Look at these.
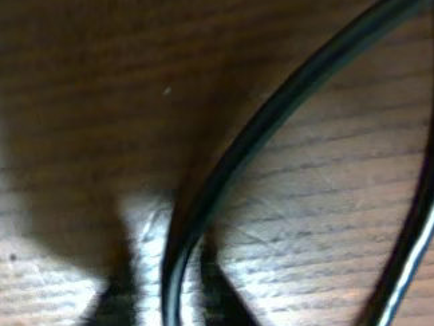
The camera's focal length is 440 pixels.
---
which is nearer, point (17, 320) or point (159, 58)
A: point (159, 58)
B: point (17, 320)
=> A: point (159, 58)
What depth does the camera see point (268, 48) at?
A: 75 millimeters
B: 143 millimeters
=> A: 75 millimeters
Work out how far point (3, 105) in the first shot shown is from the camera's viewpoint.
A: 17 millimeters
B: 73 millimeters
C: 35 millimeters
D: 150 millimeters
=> B: 73 millimeters
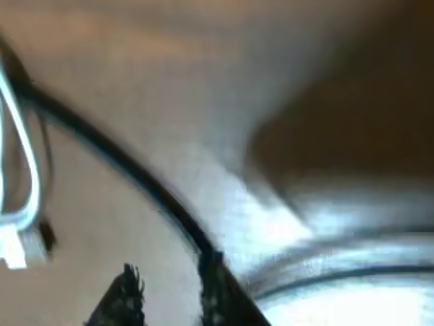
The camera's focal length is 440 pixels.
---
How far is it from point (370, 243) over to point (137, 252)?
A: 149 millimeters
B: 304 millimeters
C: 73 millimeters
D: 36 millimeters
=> C: 73 millimeters
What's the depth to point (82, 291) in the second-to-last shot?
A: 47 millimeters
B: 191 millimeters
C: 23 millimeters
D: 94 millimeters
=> D: 94 millimeters
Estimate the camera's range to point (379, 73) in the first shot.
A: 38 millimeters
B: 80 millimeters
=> B: 80 millimeters
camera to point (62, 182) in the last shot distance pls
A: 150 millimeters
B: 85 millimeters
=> A: 150 millimeters
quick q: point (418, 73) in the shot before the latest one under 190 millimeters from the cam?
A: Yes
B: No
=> A: Yes
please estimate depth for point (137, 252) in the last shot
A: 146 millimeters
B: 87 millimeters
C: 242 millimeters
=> A: 146 millimeters
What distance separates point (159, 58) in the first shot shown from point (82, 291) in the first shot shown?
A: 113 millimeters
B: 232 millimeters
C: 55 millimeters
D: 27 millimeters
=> C: 55 millimeters
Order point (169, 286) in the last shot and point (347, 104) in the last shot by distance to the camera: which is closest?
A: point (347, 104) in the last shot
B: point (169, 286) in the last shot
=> A: point (347, 104) in the last shot
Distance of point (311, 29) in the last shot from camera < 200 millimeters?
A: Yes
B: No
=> A: Yes
